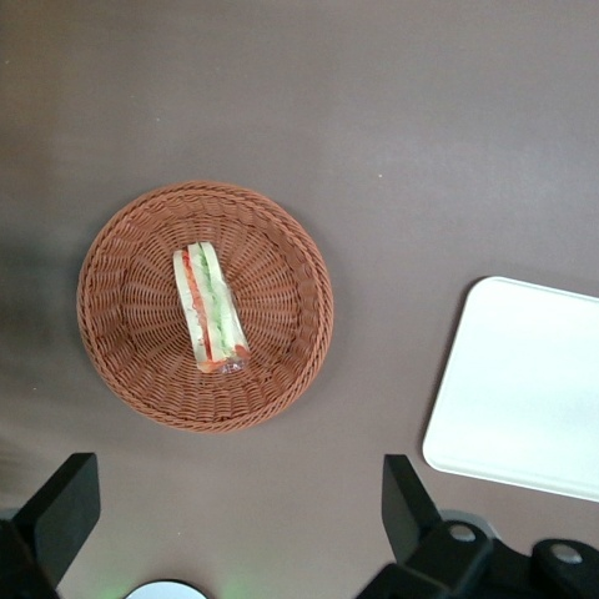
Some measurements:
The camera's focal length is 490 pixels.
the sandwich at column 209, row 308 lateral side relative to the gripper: Left.
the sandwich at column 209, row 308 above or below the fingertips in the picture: Above.
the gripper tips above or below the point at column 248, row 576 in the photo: Above.
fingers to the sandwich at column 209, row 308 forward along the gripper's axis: 35 centimeters.
